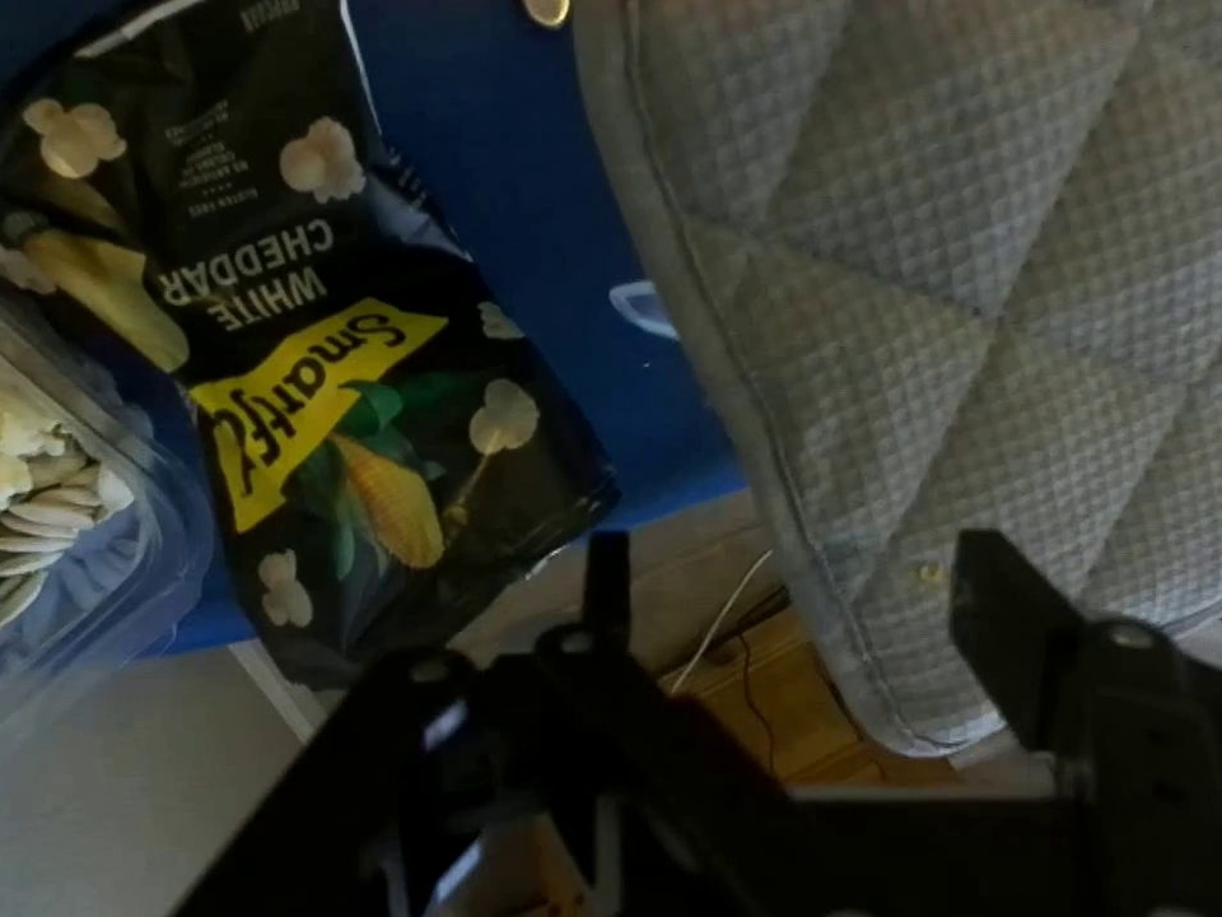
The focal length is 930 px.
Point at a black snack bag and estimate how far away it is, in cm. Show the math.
Pixel: (183, 192)
Edges: (79, 55), (499, 591)
Size in pixels = √((499 − 79)² + (591 − 55)²) = 681 px
Actual size ≈ 16.1 cm
Distance from the camera = focal length × actual size ÷ size in pixels = 930 × 16.1 ÷ 681 = 22.0 cm
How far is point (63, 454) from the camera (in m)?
0.243
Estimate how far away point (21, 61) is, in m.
0.229
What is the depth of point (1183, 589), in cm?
21.8
